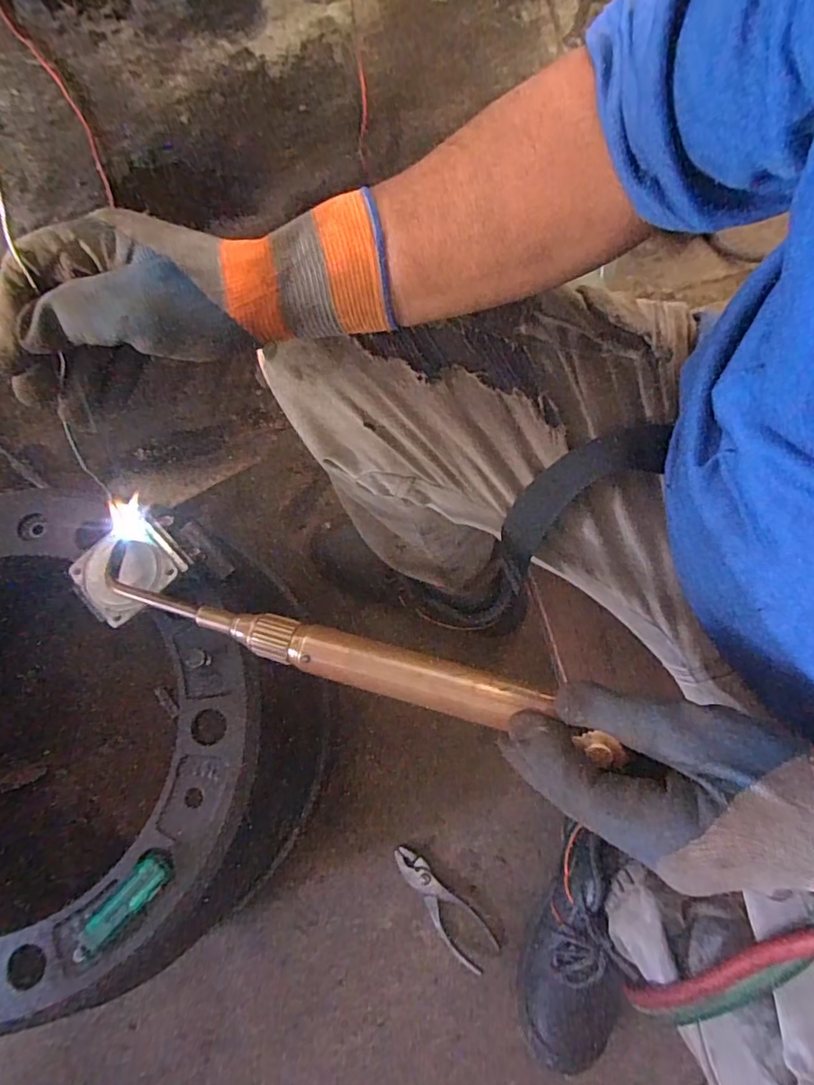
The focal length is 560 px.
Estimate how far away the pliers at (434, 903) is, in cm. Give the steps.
Edge pixels: (394, 857), (482, 969)
Actual span across the line of sight ≈ 15.8 cm
Span in the image = √((482 - 394)² + (969 - 857)²) = 142 px
Depth = focal length × actual span / span in the image = 560 × 15.8 / 142 = 62.3 cm
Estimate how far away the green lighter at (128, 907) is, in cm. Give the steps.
Edge pixels: (167, 857), (72, 959)
Actual span across the line of sight ≈ 9.8 cm
Span in the image = √((167 - 72)² + (959 - 857)²) = 139 px
Depth = focal length × actual span / span in the image = 560 × 9.8 / 139 = 39.5 cm
